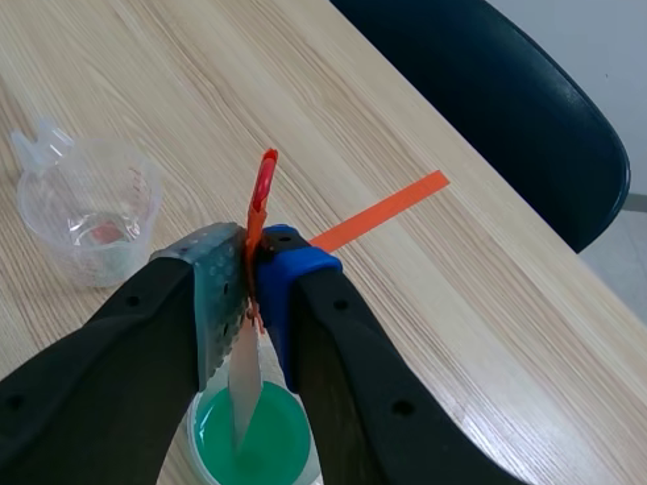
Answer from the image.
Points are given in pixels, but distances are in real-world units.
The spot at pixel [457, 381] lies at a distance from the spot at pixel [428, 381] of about 2.7 centimetres.
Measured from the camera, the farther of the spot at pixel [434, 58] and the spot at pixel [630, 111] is the spot at pixel [630, 111].
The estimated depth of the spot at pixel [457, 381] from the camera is 44.1 centimetres.
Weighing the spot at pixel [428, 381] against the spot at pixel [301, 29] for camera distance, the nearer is the spot at pixel [428, 381].
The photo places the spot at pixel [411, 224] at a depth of 50.6 centimetres.
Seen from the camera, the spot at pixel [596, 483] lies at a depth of 42.8 centimetres.
